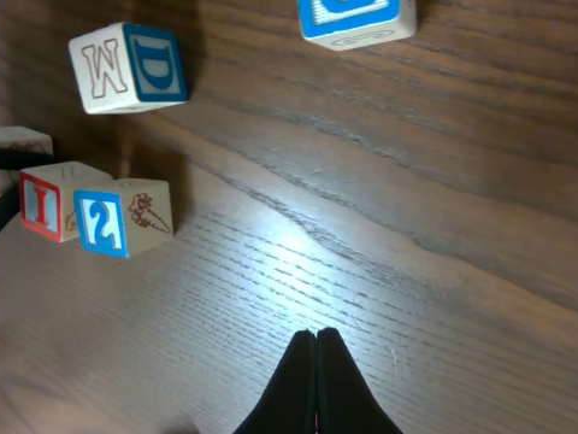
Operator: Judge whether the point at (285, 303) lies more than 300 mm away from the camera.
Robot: No
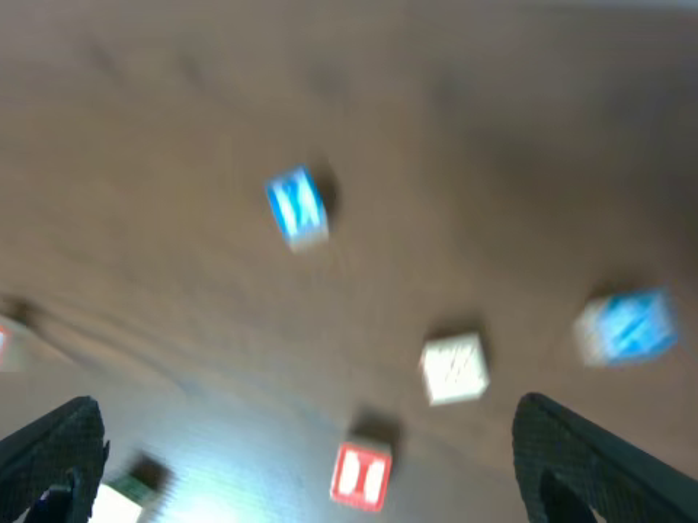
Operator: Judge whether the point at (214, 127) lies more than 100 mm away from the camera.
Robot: Yes
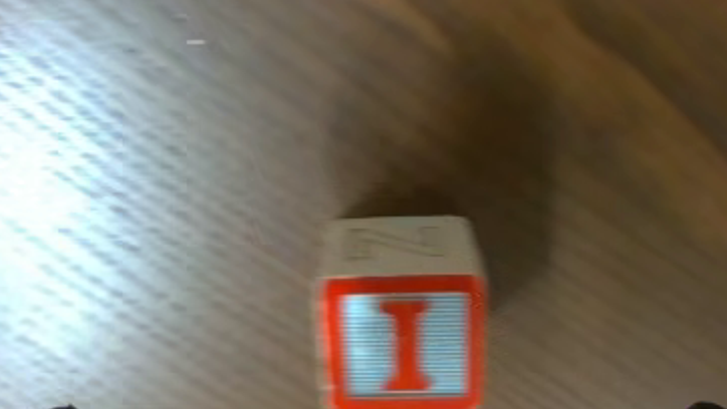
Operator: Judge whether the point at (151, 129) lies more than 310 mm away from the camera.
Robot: No
